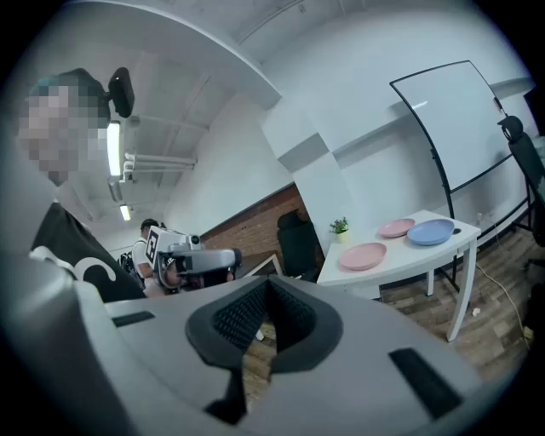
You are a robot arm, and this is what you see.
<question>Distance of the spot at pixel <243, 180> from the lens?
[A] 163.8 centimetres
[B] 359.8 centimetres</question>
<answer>A</answer>
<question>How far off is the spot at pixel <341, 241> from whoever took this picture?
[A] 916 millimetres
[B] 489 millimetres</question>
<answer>A</answer>
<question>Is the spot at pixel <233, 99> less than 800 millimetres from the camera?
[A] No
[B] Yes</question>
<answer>A</answer>
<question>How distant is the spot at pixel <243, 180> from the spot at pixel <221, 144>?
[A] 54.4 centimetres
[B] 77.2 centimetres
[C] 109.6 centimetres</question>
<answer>B</answer>
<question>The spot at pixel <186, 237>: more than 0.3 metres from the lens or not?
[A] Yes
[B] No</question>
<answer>B</answer>
